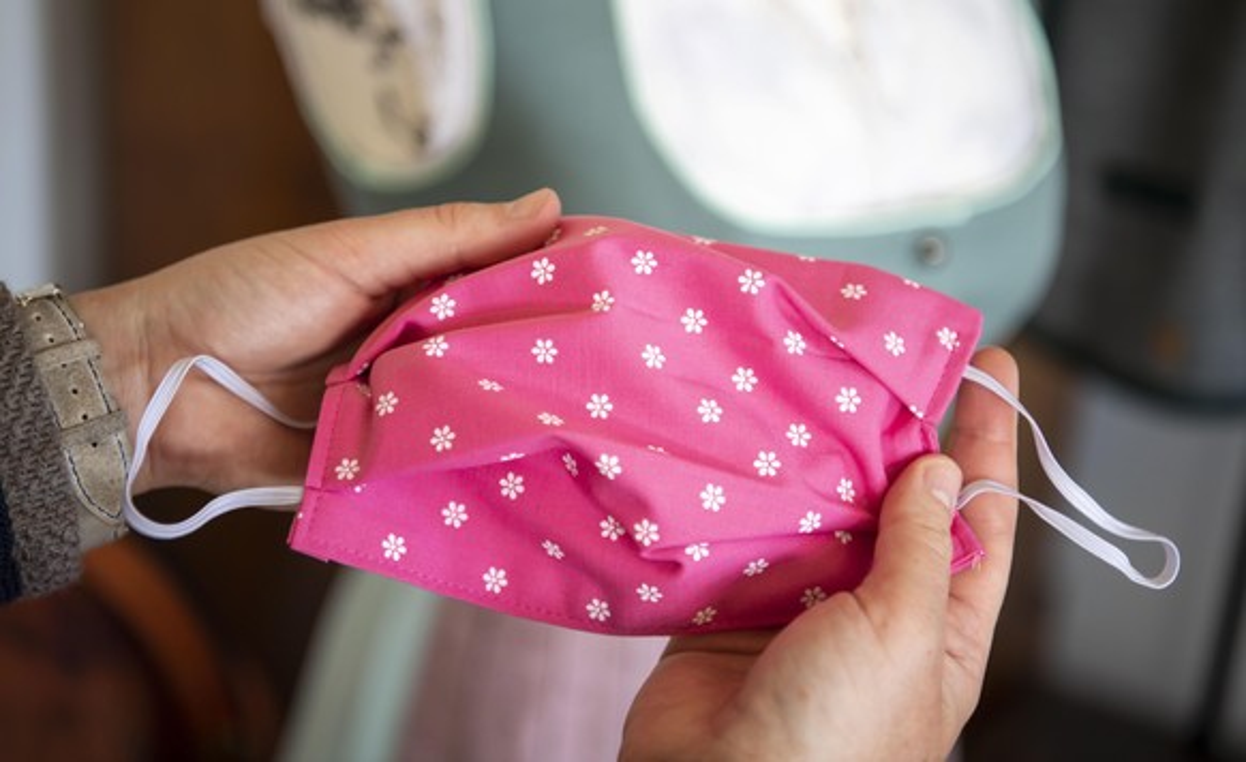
How far from the camera would you say the leather strap is, in inches? Leave out the unit.
23.2
How far from the camera would you say the white elastic ear loop at <1075, 501> is, in inches? Leave out the unit.
22.3
How far from the camera would you say the fabric face mask at <632, 433> is, in inches? Leave out the unit.
22.1
